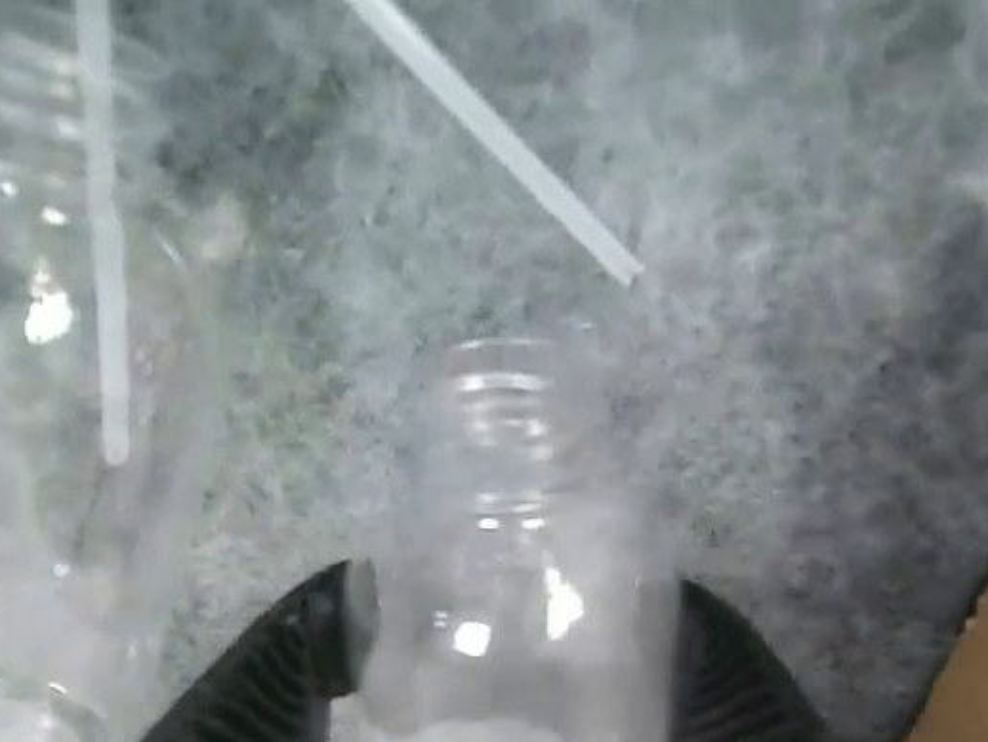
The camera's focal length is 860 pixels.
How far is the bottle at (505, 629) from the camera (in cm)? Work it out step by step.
Real size ≈ 4.0 cm
Endpoints: (377, 621), (670, 641)
Size in pixels = √((670 - 377)² + (641 - 621)²) = 294 px
Depth = focal length · real size / size in pixels = 860 · 4.0 / 294 = 11.7 cm
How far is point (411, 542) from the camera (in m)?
0.117
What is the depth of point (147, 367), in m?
0.120
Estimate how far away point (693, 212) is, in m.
0.107
